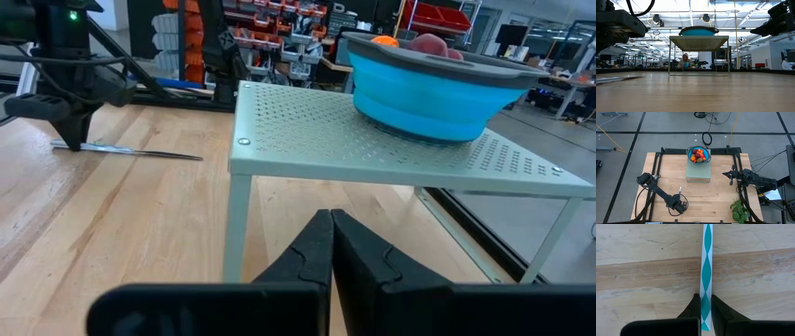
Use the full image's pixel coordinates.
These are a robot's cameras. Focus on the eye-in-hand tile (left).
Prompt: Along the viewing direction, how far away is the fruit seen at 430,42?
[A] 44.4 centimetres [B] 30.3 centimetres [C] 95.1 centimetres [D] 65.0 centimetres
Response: [B] 30.3 centimetres

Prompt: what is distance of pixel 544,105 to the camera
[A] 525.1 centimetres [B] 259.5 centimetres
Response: [A] 525.1 centimetres

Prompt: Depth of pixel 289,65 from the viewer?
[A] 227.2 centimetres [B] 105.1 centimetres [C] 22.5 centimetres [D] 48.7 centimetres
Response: [A] 227.2 centimetres

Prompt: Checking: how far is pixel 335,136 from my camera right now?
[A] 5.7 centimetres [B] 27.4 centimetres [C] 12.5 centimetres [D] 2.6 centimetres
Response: [B] 27.4 centimetres

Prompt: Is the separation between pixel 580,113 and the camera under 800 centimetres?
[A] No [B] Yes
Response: [B] Yes

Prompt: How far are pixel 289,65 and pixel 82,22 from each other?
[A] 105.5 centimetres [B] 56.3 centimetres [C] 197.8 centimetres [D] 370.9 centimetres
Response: [C] 197.8 centimetres

